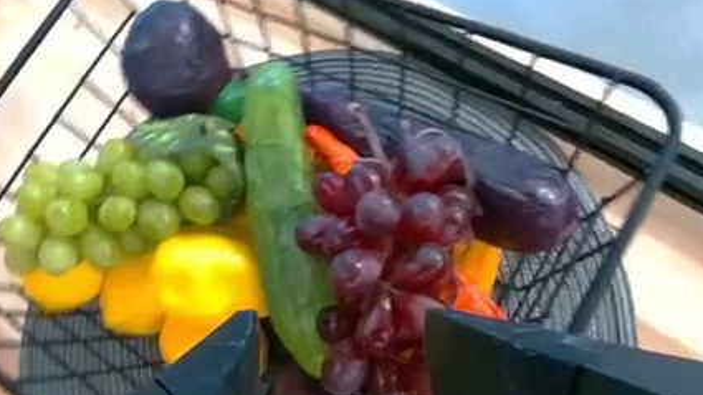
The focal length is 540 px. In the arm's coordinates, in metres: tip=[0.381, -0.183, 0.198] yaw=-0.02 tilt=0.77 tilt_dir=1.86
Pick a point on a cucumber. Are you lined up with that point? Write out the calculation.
Cucumber: at (278, 171)
Spot straight below the gripper: (402, 383)
Gap right in the picture ~ -0.050 m
Gap up in the picture ~ 0.098 m
Picture right, in the arm's axes = (cos(yaw), sin(yaw)) = (cos(-0.02), sin(-0.02)) = (1.000, -0.020)
Picture up, in the arm's axes = (-sin(yaw), cos(yaw)) = (0.020, 1.000)
Move = gap right * picture right + gap up * picture up = -0.050 * (1.000, -0.020) + 0.098 * (0.020, 1.000) = (-0.048, 0.099) m
Goal = tip + move = (0.381, -0.183) + (-0.048, 0.099) = (0.333, -0.084) m
Length of the move = sqrt((-0.048)**2 + 0.099**2) = 0.110 m
Lined up (within 0.02 m)? 0.110 >= 0.02, so no
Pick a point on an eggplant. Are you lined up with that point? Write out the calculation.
Eggplant: at (525, 194)
Spot straight below the gripper: (402, 383)
Gap right in the picture ~ 0.055 m
Gap up in the picture ~ 0.077 m
Picture right, in the arm's axes = (cos(yaw), sin(yaw)) = (cos(-0.02), sin(-0.02)) = (1.000, -0.020)
Picture up, in the arm's axes = (-sin(yaw), cos(yaw)) = (0.020, 1.000)
Move = gap right * picture right + gap up * picture up = 0.055 * (1.000, -0.020) + 0.077 * (0.020, 1.000) = (0.057, 0.076) m
Goal = tip + move = (0.381, -0.183) + (0.057, 0.076) = (0.438, -0.107) m
Length of the move = sqrt(0.057**2 + 0.076**2) = 0.095 m
Lined up (within 0.02 m)? 0.095 >= 0.02, so no
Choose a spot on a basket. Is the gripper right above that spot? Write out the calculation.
Basket: at (414, 57)
Spot straight below the gripper: (402, 383)
Gap right in the picture ~ 0.014 m
Gap up in the picture ~ 0.217 m
Picture right, in the arm's axes = (cos(yaw), sin(yaw)) = (cos(-0.02), sin(-0.02)) = (1.000, -0.020)
Picture up, in the arm's axes = (-sin(yaw), cos(yaw)) = (0.020, 1.000)
Move = gap right * picture right + gap up * picture up = 0.014 * (1.000, -0.020) + 0.217 * (0.020, 1.000) = (0.018, 0.217) m
Goal = tip + move = (0.381, -0.183) + (0.018, 0.217) = (0.399, 0.034) m
Length of the move = sqrt(0.018**2 + 0.217**2) = 0.218 m
Lined up (within 0.02 m)? 0.218 >= 0.02, so no
